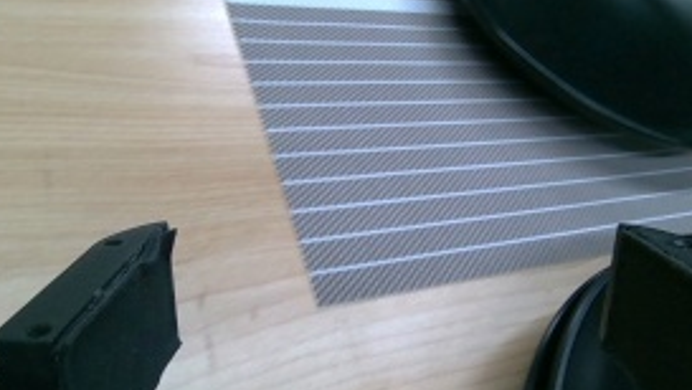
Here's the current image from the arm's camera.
**Question:** Report the point-to-point distance between point <318, 262> and point <26, 378>. Answer in centimetres.
**Answer:** 13.4

**Question:** From where this photo was taken, how far away is point <21, 244>? Answer in centimetres.
**Answer:** 16.7

**Question:** Tell me the distance between point <277, 49> and point <196, 153>. Answer in centimetres.
**Answer:** 7.1

**Question:** Determine whether point <196, 153> is positioned at a distance of less than 10cm from the camera. Write 1 for yes and 0 for no.
**Answer:** 0

**Question:** Check which of point <318, 262> and point <26, 378> is farther from the camera.
**Answer:** point <318, 262>

**Question:** Compare the depth of point <498, 64> and point <87, 120>. Which is farther?
**Answer:** point <498, 64>

**Question:** Range to point <277, 49>? Answer in centimetres.
**Answer:** 24.9

